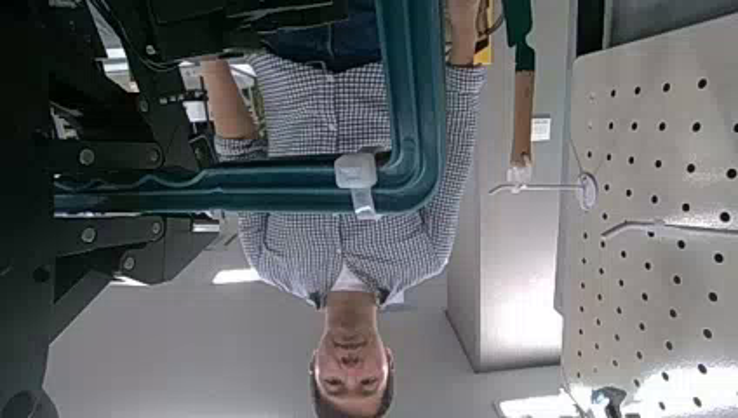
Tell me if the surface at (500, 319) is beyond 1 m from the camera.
yes
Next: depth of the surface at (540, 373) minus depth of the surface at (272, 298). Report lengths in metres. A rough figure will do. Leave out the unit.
-1.0
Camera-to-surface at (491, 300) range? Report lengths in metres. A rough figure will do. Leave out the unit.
2.3
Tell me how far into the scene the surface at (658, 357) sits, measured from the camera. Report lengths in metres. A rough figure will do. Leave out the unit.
0.3
